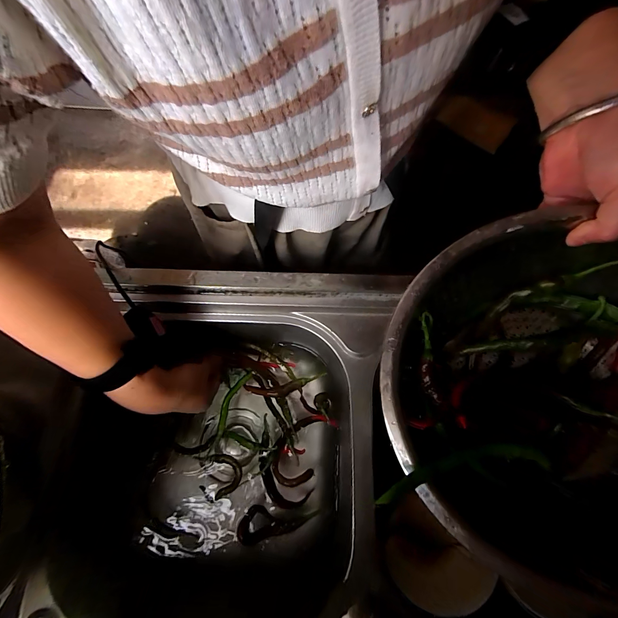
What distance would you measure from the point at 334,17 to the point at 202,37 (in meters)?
0.072

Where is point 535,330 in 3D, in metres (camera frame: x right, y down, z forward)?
(0.217, 0.021, 0.295)

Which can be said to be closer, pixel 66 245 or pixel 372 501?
pixel 66 245

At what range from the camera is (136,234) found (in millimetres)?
1292

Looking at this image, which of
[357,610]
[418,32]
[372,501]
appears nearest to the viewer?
[418,32]

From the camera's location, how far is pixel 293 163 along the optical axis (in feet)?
0.788

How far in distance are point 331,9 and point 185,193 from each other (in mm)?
376

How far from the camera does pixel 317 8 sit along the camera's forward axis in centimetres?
15.8

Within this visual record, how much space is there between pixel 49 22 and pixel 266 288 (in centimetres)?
28.4

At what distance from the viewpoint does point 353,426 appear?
37.5cm

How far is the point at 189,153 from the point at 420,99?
18.6 cm

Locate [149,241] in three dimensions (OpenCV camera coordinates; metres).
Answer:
(-0.664, -0.282, 1.295)

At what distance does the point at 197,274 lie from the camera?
38.7cm

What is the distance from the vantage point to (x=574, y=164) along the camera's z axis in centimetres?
21.4

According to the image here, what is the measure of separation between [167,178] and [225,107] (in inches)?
56.00

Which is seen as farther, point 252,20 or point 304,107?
point 304,107

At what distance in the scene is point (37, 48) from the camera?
15.5 cm

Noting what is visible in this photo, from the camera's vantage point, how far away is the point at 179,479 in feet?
1.531

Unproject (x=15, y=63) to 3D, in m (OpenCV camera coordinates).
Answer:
(-0.136, -0.114, 0.145)

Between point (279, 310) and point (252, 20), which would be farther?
point (279, 310)

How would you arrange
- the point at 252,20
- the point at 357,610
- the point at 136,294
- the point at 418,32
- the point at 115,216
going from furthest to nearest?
the point at 115,216
the point at 136,294
the point at 357,610
the point at 418,32
the point at 252,20

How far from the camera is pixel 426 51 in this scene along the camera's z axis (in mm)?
191

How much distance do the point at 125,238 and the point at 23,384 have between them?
1062 millimetres
